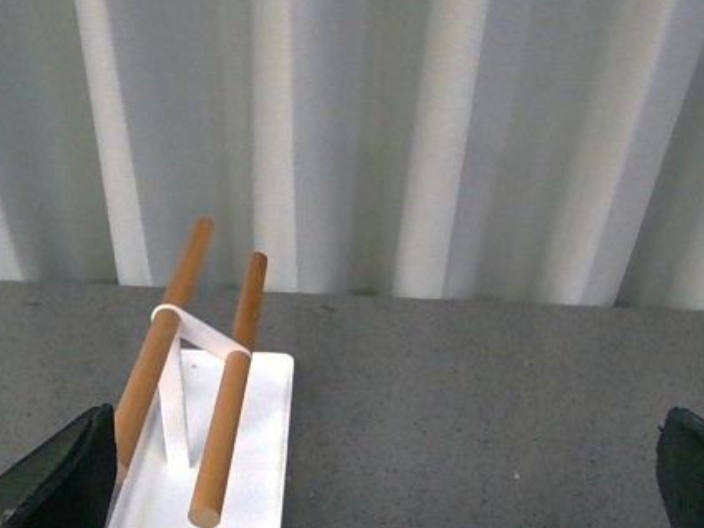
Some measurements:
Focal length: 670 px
Which one is deeper in the image, the point at (x=386, y=105) or the point at (x=117, y=518)?
The point at (x=386, y=105) is deeper.
The point at (x=303, y=484) or the point at (x=248, y=102), which one's closer?
The point at (x=303, y=484) is nearer.
depth from camera for the point at (x=440, y=39)
In cm, please.
Around 55.8 cm.
